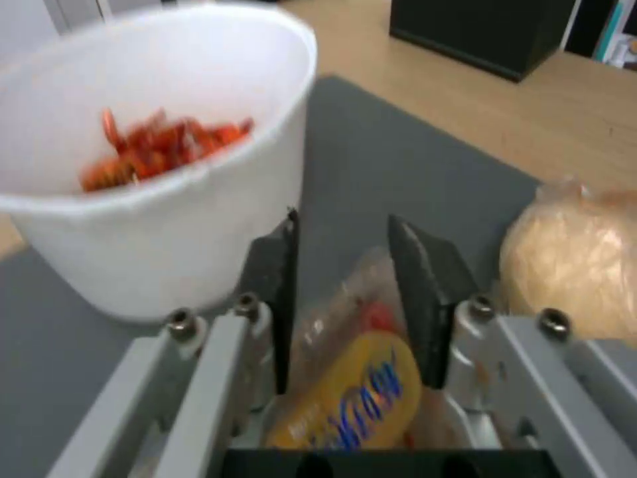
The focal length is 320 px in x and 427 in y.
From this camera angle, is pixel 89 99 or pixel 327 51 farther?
pixel 327 51

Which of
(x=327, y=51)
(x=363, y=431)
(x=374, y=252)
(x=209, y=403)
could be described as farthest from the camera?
(x=327, y=51)

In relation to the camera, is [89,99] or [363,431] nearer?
[363,431]

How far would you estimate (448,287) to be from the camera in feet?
0.300

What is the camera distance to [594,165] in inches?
10.67

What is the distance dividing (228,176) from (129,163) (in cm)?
15.8

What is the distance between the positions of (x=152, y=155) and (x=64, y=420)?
16.9 centimetres

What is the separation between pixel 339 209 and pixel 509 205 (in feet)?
0.433

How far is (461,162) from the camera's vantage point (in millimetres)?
283

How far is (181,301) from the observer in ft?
0.655

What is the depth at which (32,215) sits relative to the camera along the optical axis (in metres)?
0.138

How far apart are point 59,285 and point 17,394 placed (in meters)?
0.063

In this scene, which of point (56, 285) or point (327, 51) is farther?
point (327, 51)

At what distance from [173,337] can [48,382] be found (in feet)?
0.574

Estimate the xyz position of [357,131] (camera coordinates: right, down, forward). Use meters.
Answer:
(0.038, -0.079, 0.324)

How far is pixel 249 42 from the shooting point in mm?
290

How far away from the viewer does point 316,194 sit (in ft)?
0.887

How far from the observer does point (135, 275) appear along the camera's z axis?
0.578ft

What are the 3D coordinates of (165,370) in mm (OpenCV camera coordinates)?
(-35, 23, 74)

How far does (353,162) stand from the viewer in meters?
0.293

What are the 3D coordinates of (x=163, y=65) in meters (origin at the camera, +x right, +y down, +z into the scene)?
(-0.150, -0.123, 0.308)

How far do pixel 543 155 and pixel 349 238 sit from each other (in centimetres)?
19.0

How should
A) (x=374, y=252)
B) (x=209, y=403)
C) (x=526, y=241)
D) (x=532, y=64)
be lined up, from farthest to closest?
(x=532, y=64) → (x=374, y=252) → (x=526, y=241) → (x=209, y=403)
